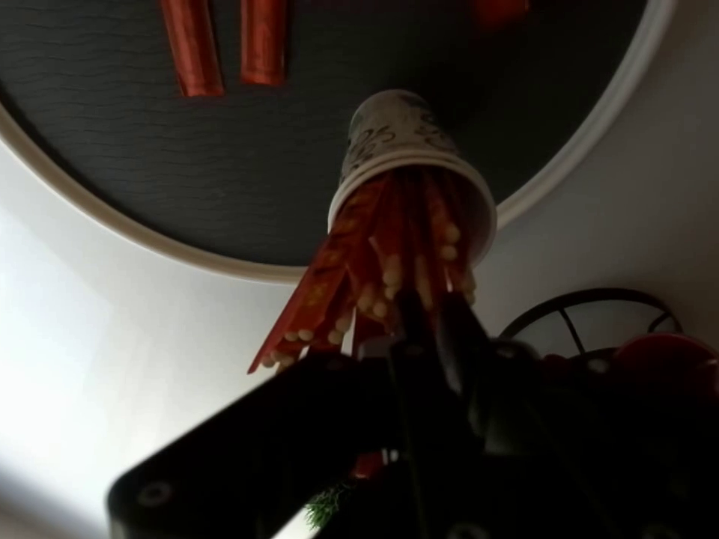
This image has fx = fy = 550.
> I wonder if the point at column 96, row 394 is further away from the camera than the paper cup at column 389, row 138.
yes
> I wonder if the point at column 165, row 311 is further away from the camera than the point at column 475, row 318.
yes
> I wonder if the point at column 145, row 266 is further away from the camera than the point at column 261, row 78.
yes
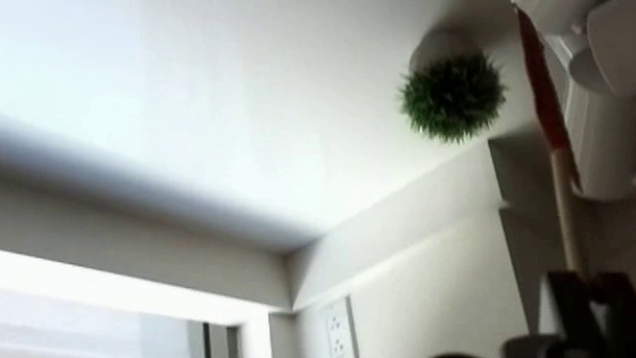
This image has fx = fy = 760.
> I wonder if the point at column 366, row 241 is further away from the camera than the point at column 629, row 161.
yes
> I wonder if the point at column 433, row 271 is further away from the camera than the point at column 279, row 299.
no
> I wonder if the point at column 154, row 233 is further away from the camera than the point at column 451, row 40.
yes
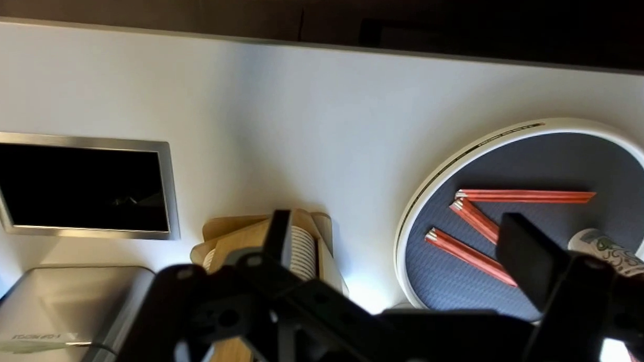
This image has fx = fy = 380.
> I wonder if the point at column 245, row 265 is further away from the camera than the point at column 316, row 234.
no
